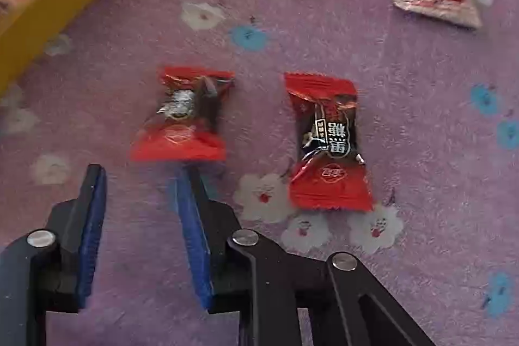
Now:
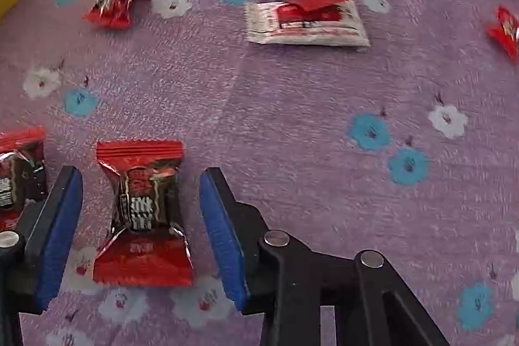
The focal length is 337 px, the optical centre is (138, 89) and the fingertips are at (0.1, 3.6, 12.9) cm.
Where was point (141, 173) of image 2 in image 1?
[330, 103]
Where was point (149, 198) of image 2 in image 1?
[342, 125]
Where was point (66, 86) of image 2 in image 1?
[232, 21]
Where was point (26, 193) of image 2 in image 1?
[205, 119]
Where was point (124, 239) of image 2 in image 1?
[318, 163]
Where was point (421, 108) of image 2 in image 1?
[518, 89]
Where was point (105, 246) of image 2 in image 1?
[300, 169]
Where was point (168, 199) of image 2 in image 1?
[354, 128]
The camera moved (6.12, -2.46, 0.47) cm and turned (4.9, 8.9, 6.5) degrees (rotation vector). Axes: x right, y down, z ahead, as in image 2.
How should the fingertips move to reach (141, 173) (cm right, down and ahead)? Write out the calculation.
In image 1: (330, 103)
Lens distortion: too large to triangulate
Depth by eye ≈ 13.3 cm
Right of the camera = (x - centre x) · depth / focal length = (141 - 138) · 13.3 / 337 = 0.1 cm
Down from the camera = (y - centre y) · depth / focal length = (173 - 89) · 13.3 / 337 = 3.3 cm
From the fingertips = (right, down, depth) - fingertips = (0.1, 3.3, 13.3) - (0.1, 3.6, 12.9) = (0.0, -0.3, 0.4) cm
Is that point where the fingertips would close? yes
